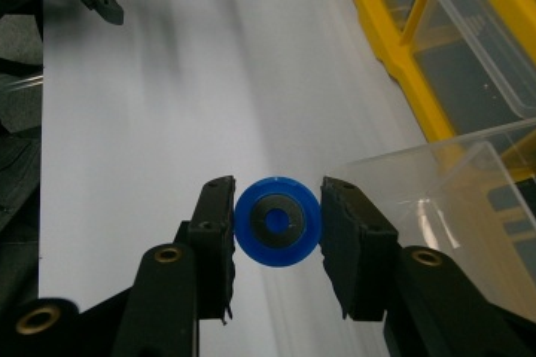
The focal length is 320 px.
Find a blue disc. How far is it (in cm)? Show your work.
Pixel: (277, 210)
Edges: (277, 177), (277, 265)
Size in pixels = 265 - 177 = 88 px
Physical size ≈ 2.3 cm
Distance from the camera = focal length · physical size / size in pixels = 320 · 2.3 / 88 = 8.4 cm
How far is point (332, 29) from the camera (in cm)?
30.6
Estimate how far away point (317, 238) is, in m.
0.086
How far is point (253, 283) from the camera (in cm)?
22.8
